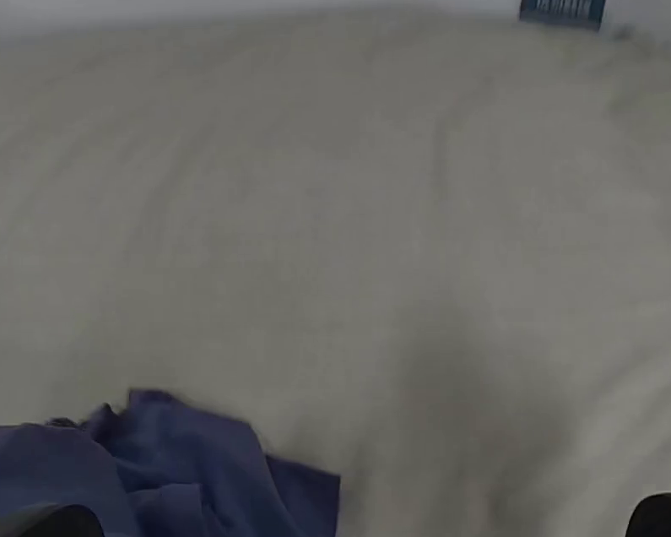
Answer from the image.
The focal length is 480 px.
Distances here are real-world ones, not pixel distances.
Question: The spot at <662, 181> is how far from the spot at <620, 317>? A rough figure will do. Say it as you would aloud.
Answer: Sixteen centimetres.

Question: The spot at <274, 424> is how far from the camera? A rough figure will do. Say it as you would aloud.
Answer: Twenty-five centimetres.

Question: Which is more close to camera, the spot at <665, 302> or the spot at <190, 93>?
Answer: The spot at <665, 302>.

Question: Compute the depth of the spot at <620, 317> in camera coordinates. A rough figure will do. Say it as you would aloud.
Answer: Twenty-seven centimetres.

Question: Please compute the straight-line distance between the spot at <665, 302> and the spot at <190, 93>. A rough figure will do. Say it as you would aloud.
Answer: Forty-eight centimetres.

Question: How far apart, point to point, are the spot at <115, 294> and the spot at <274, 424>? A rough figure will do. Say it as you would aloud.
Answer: Fifteen centimetres.

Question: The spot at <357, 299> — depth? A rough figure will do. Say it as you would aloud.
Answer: Twenty-nine centimetres.

